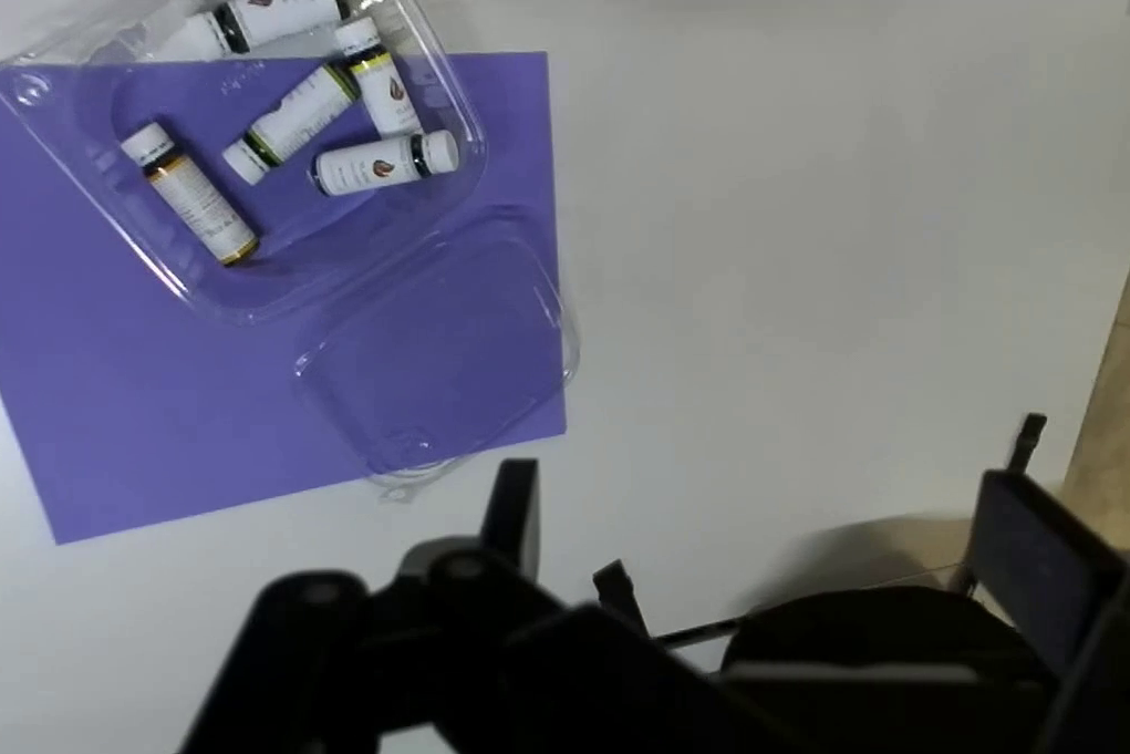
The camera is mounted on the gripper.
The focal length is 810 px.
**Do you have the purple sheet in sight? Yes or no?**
yes

